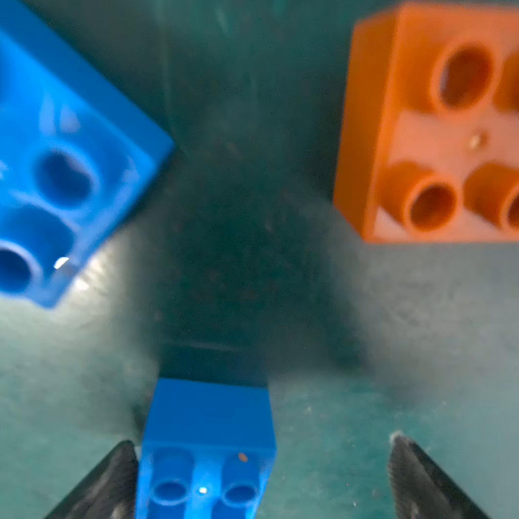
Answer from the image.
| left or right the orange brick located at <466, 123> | right |
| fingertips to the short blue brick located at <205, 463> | 0.022 metres |
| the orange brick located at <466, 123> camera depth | 0.051 metres |
